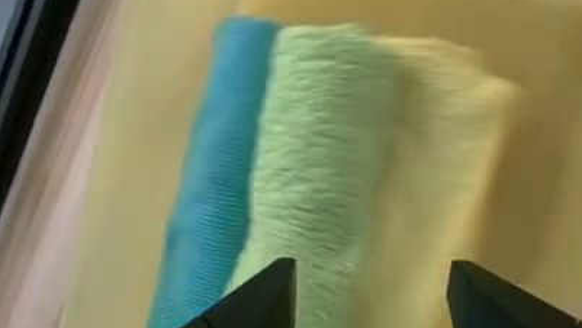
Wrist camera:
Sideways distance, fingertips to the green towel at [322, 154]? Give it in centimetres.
left: 1.6 centimetres
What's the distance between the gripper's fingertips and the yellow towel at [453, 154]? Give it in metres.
about 0.070 metres
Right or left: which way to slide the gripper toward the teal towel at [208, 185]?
left
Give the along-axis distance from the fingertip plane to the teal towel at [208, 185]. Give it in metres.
about 0.079 metres
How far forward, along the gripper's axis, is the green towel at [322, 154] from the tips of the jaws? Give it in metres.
about 0.058 metres
